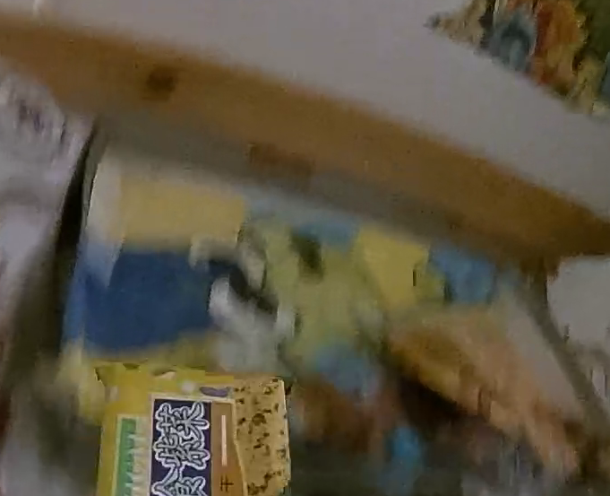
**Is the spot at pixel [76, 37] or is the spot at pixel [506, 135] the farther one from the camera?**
The spot at pixel [506, 135].

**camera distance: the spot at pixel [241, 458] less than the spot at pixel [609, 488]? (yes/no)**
Yes.

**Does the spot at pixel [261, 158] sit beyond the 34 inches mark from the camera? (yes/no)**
No.

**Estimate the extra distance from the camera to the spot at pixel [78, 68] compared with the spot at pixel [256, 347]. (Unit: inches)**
2.5 inches.

